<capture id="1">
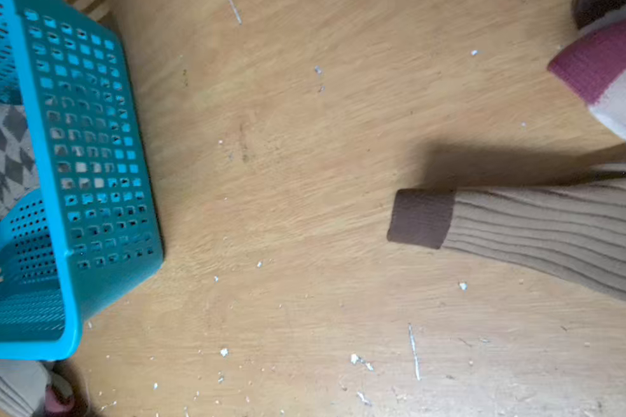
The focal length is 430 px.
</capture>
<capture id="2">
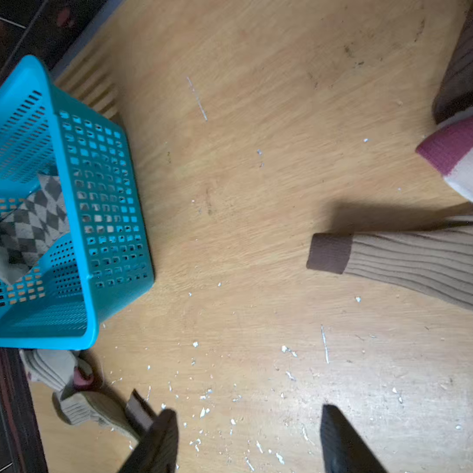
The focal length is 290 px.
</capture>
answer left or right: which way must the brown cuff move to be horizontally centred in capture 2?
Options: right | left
left

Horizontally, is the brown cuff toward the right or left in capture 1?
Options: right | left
right

